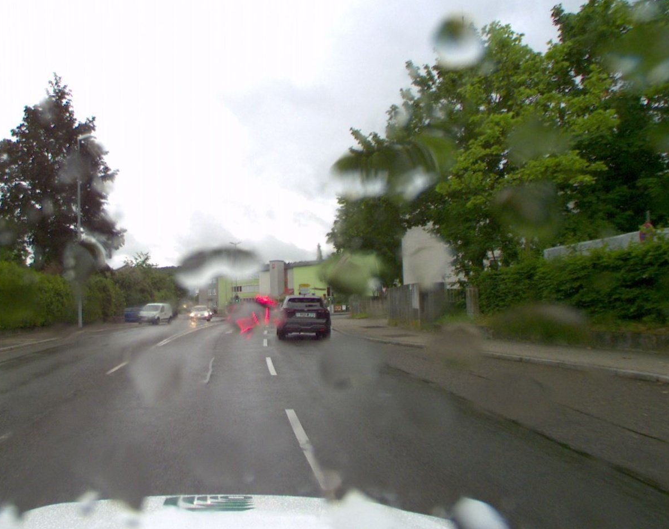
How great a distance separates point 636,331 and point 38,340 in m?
18.4

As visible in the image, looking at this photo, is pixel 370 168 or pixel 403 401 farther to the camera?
pixel 370 168

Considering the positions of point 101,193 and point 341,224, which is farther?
point 341,224

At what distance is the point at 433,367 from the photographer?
1164 centimetres

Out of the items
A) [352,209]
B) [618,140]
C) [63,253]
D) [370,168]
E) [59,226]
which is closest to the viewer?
[618,140]

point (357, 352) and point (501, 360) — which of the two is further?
point (357, 352)

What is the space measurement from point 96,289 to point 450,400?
1244 inches

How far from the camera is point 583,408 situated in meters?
7.81

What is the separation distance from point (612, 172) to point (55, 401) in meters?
20.6

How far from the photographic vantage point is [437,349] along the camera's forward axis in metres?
15.1

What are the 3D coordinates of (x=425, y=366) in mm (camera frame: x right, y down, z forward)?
(1685, 2059, 11795)

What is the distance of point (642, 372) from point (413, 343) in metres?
6.78

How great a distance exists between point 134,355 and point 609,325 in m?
10.9

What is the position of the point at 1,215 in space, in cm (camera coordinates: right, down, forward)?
(-2193, -335, 3198)

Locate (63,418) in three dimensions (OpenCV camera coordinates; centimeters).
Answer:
(-332, 187, 603)

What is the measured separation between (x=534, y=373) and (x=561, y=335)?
167 inches

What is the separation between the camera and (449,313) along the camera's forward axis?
63.5 ft

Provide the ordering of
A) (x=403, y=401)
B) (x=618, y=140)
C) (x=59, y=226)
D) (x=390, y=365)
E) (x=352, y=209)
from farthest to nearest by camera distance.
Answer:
(x=352, y=209) > (x=59, y=226) > (x=618, y=140) > (x=390, y=365) > (x=403, y=401)

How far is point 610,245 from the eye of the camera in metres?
14.5

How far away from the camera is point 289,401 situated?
758cm

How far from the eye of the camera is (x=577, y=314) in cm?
1547

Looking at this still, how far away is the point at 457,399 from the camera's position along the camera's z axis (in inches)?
325

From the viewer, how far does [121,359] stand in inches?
486
